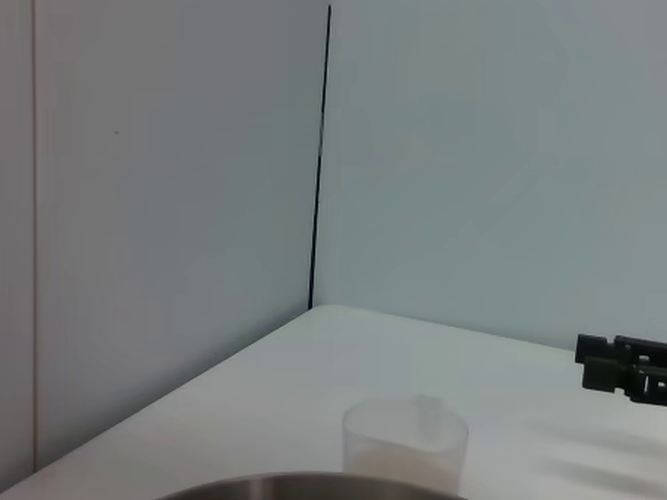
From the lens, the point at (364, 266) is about 36.5 inches away.
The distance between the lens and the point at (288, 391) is 28.6 inches.
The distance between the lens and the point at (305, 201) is 35.6 inches.
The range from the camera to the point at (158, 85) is 25.3 inches.
